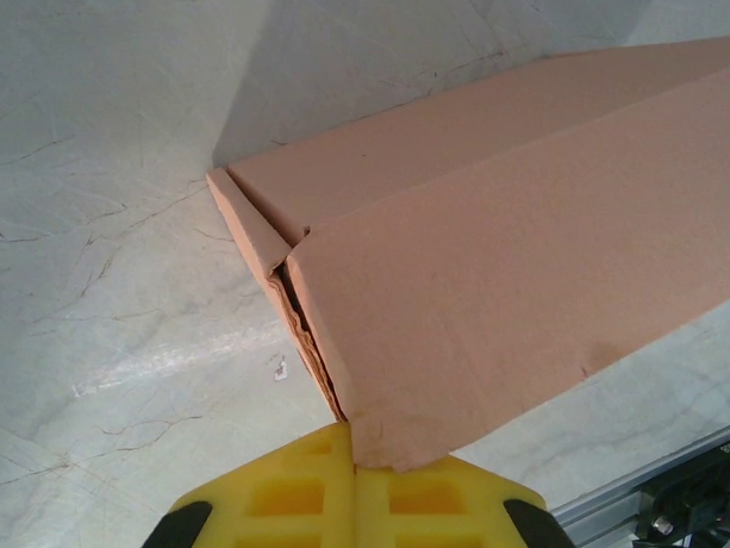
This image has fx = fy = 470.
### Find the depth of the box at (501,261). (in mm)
81

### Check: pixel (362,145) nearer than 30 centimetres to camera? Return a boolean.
true

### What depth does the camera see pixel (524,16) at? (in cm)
19.1

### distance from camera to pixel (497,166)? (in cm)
8.8

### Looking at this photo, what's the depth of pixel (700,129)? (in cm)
9.8

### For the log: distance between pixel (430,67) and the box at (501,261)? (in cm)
12.8

